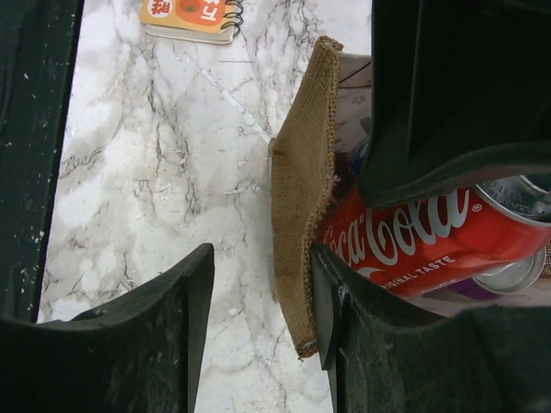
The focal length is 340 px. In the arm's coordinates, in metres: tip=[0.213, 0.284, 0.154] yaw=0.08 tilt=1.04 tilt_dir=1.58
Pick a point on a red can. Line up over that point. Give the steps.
Red can: at (417, 247)
Going straight down, the gripper lands at: (246, 255)
Gap right in the image ≈ 0.055 m
Gap up in the image ≈ 0.001 m
Image right, in the arm's axes = (cos(yaw), sin(yaw)) = (cos(0.08), sin(0.08)) = (0.997, 0.080)
Image up, in the arm's axes = (-sin(yaw), cos(yaw)) = (-0.080, 0.997)
Move = gap right × image right + gap up × image up = 0.055 × (0.997, 0.080) + 0.001 × (-0.080, 0.997) = (0.055, 0.005) m
Goal = tip + move = (0.213, 0.284) + (0.055, 0.005) = (0.268, 0.289) m
Length of the move = √(0.055² + 0.005²) = 0.055 m
Already lined up (within 0.02 m)? 0.055 ≥ 0.02, so no
